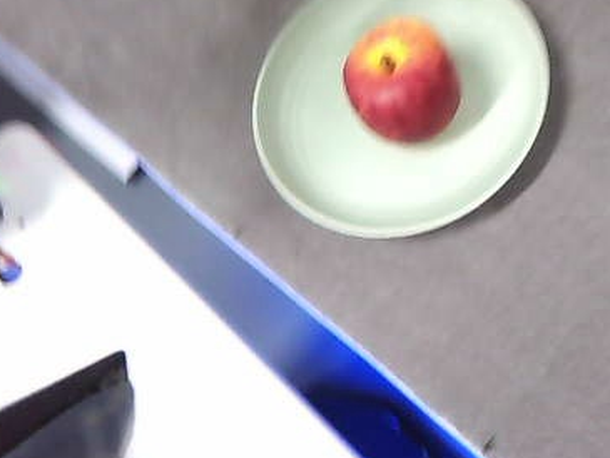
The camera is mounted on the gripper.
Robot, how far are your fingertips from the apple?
The gap is 33.7 centimeters.
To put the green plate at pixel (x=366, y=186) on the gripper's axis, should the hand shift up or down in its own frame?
Move the gripper down.
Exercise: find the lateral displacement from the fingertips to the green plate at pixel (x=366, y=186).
Just about 1.4 centimeters to the left.
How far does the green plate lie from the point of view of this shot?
It's about 50.0 centimeters away.
